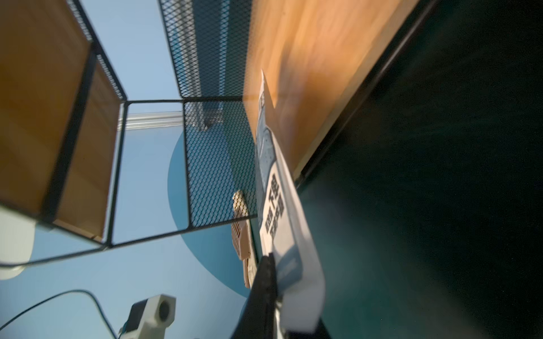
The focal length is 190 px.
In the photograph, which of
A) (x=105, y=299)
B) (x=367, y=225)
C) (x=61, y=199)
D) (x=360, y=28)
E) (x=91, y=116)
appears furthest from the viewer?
(x=105, y=299)

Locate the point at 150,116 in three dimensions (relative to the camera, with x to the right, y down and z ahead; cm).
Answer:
(-40.1, -14.5, 63.5)

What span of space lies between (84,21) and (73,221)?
157 mm

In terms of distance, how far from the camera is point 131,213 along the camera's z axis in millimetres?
556

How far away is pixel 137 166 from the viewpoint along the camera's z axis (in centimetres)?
59.6

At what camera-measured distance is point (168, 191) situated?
0.597m

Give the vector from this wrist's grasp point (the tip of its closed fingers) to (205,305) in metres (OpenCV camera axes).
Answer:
(-0.188, 0.325, 0.442)

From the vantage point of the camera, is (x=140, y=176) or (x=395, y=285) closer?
(x=395, y=285)

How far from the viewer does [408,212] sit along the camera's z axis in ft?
0.254

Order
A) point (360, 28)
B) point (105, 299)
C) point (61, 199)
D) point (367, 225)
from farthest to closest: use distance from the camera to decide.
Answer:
point (105, 299), point (61, 199), point (367, 225), point (360, 28)

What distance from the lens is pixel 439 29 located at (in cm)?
6.1

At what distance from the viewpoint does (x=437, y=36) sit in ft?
0.202

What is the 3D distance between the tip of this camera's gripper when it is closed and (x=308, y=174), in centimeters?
7.1

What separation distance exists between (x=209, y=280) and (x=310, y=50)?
62.0 cm

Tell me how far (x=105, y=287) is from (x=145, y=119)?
0.461 metres

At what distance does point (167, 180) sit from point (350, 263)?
622mm

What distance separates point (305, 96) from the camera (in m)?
0.120

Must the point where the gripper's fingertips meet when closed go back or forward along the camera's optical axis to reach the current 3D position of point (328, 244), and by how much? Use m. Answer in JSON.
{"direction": "forward", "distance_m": 0.034}

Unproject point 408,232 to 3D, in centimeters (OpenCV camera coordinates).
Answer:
(5.7, 2.7, 7.8)

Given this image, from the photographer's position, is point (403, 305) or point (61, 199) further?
point (61, 199)

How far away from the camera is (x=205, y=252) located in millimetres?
571

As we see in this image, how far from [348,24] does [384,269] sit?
10.6cm

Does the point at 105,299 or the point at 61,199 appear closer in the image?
the point at 61,199

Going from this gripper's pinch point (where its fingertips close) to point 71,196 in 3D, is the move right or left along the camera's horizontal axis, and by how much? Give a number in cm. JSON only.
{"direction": "left", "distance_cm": 14.0}

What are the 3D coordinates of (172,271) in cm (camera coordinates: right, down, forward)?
(-28.1, 28.8, 54.1)

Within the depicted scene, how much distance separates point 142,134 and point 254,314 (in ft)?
2.359

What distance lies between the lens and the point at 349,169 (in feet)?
0.343
